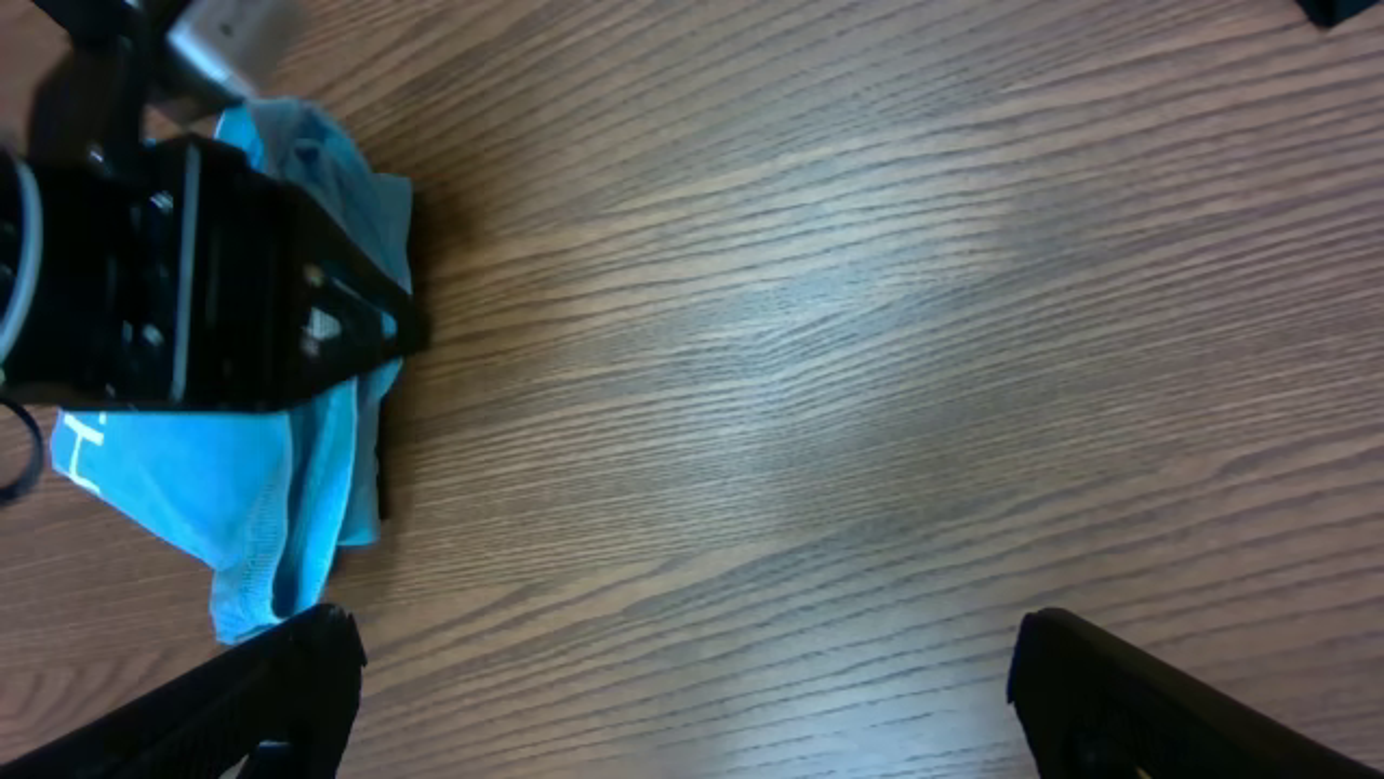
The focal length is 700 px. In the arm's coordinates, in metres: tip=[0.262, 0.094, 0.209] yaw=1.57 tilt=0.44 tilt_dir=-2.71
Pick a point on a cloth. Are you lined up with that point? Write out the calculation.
Cloth: pixel (247, 485)
Spot straight below the gripper: (785, 451)
Offset right in the picture ≈ -0.220 m
Offset up in the picture ≈ -0.014 m
Picture right, in the arm's axes = (cos(yaw), sin(yaw)) = (cos(1.57), sin(1.57)) = (0.001, 1.000)
Picture up, in the arm's axes = (-sin(yaw), cos(yaw)) = (-1.000, 0.001)
Move = offset right * picture right + offset up * picture up = -0.220 * (0.001, 1.000) + (-0.014) * (-1.000, 0.001) = (0.014, -0.220) m
New position = tip + move = (0.262, 0.094) + (0.014, -0.220) = (0.276, -0.126) m
Distance to move = sqrt(0.014^2 + (-0.220)^2) = 0.220 m
Lined up (within 0.02 m)? 0.220 >= 0.02, so no
